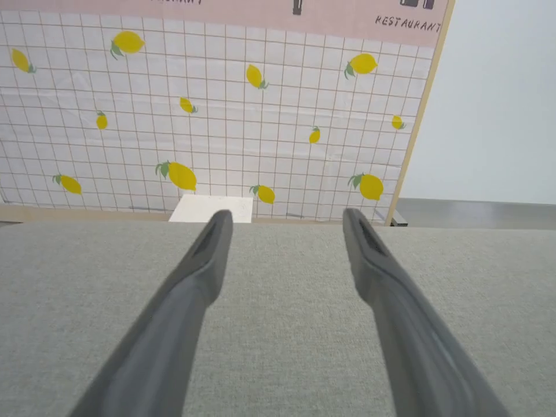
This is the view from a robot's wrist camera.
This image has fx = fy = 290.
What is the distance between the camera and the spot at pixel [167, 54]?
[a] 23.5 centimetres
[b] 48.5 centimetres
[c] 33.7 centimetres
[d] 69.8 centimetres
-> [d]
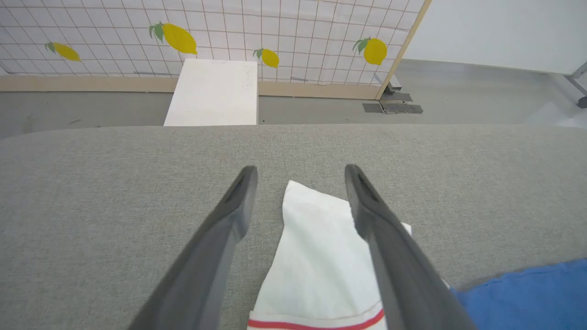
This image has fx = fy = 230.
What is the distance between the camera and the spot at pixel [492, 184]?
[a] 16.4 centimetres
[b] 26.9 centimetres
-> [b]
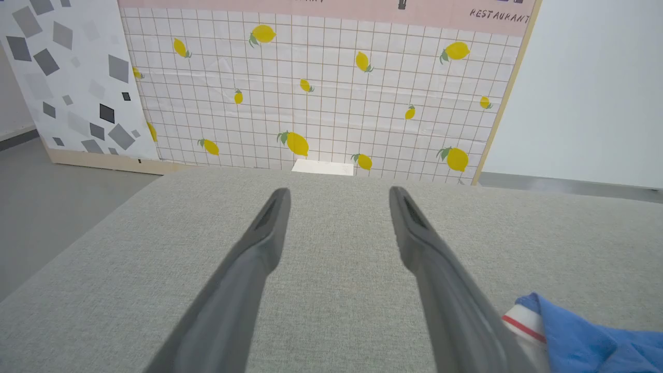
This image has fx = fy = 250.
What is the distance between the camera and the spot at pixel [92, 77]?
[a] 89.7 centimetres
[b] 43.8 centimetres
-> [a]
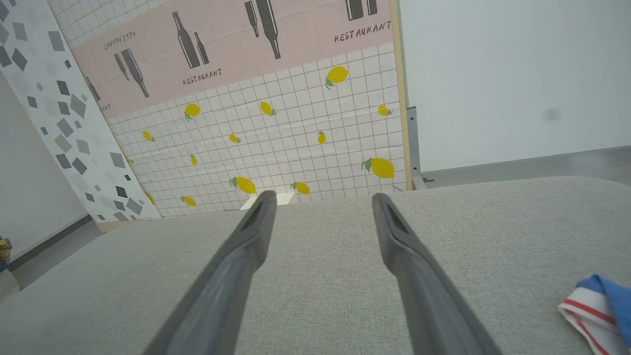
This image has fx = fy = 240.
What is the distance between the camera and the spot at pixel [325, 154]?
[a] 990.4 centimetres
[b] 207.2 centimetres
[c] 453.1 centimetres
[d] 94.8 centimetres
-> [d]
